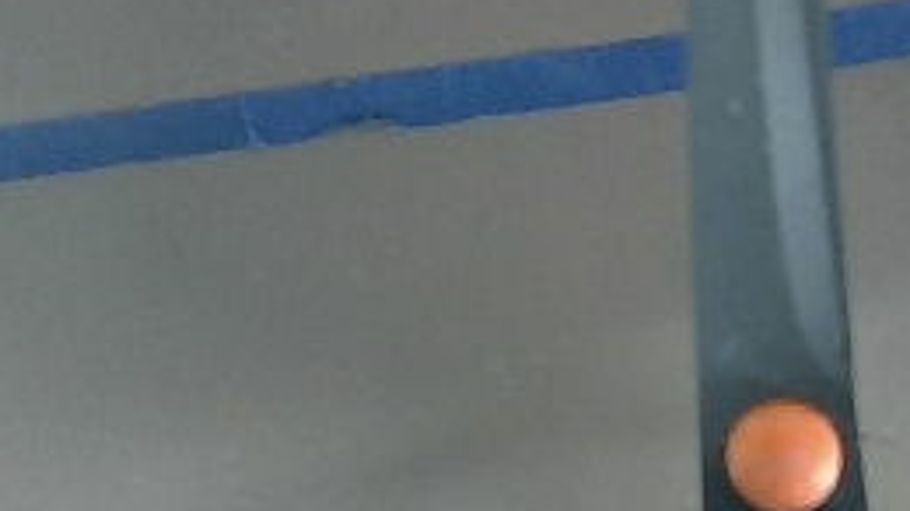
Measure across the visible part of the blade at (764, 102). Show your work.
True span ≈ 1.3 cm
Endpoints: (692, 109), (828, 97)
Span in the image = √((828 - 692)² + (109 - 97)²) = 137 px
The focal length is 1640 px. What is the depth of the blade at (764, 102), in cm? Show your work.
Distance from the camera = focal length · true span / span in the image = 1640 · 1.3 / 137 = 15.6 cm
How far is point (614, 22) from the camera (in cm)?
28.7
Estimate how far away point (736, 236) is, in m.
0.151
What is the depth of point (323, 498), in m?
0.306
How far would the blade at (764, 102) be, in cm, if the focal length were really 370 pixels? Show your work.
Distance from the camera = focal length · true span / span in the image = 370 · 1.3 / 137 = 3.5 cm
